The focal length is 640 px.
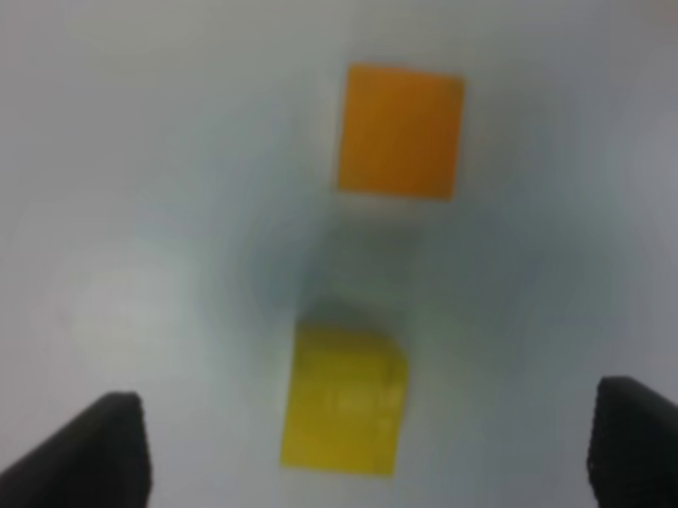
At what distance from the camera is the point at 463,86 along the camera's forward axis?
226mm

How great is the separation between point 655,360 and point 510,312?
66 mm

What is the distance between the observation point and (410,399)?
266mm

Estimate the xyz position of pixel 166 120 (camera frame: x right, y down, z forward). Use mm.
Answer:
(-69, -53, 255)

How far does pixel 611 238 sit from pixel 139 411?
0.736ft

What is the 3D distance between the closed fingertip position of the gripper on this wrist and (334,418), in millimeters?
109

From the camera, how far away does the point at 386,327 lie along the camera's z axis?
0.26 metres

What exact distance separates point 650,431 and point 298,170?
0.18 metres

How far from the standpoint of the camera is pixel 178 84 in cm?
25.5

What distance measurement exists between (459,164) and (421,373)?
3.44 inches

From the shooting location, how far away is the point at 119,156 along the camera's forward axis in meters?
0.25

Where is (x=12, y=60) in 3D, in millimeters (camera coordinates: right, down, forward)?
(-126, -74, 250)

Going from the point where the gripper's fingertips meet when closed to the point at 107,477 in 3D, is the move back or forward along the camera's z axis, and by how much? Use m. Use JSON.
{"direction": "back", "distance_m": 0.024}

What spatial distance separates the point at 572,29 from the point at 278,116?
0.13 metres

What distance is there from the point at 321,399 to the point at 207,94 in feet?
0.42

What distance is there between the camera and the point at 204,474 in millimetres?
258

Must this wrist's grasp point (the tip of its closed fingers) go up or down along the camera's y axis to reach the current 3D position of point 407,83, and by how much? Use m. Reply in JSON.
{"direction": "up", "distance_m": 0.089}

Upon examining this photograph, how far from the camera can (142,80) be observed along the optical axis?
25.4 cm

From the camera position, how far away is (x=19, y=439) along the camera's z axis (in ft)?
0.82

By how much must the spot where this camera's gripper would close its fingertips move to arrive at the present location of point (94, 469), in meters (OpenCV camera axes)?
(-0.038, 0.001, -0.026)

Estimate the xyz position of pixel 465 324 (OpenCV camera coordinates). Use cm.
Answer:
(5.1, 2.9, 26.8)

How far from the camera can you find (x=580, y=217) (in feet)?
0.89
